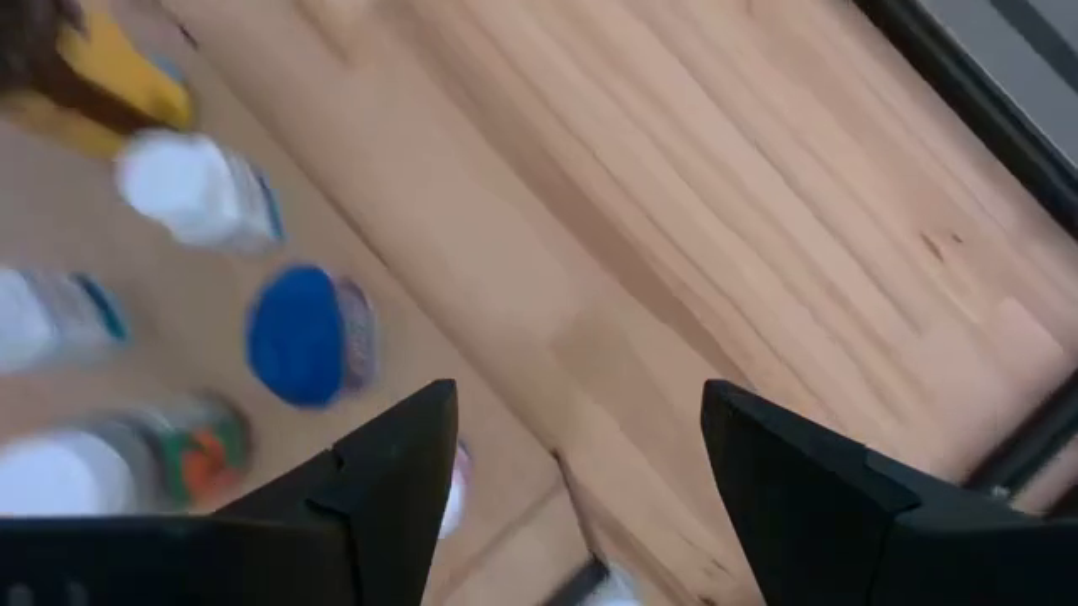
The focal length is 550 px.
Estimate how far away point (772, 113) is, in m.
0.40
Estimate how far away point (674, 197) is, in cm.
39.5
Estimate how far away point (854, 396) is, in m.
0.39
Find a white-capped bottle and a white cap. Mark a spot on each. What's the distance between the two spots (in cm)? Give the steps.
White-capped bottle: pixel (192, 186), depth ≈ 25.8 cm
White cap: pixel (27, 327), depth ≈ 26.7 cm
Gap across the image ≈ 11.0 cm
Depth gap = 26.7 − 25.8 = 0.9 cm
Total distance = √(gap across the image² + depth gap²) = √(11.0² + 0.9²) = 11.0 cm
